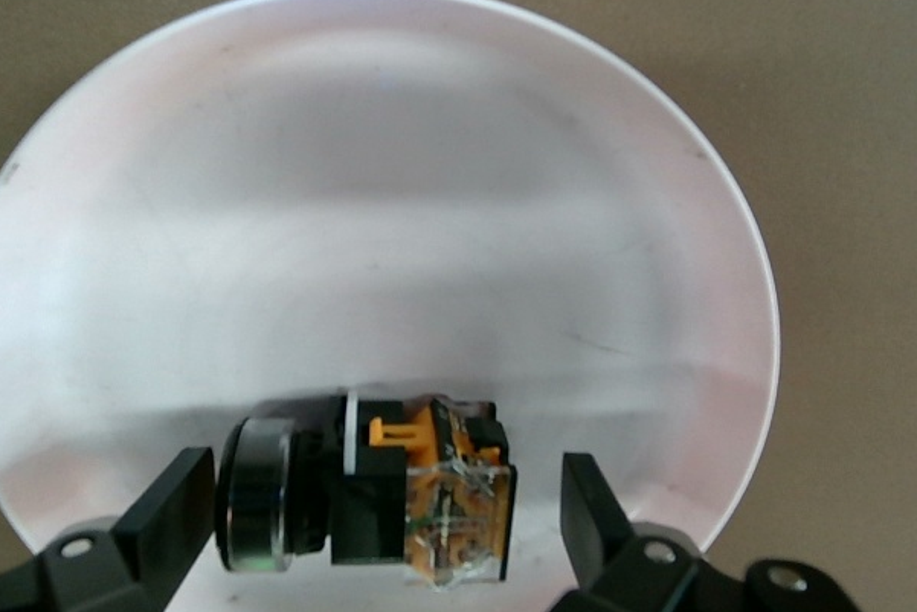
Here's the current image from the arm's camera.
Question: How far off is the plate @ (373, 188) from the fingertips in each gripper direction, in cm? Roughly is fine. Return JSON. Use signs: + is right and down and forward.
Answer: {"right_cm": 0, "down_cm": -8, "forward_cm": -2}

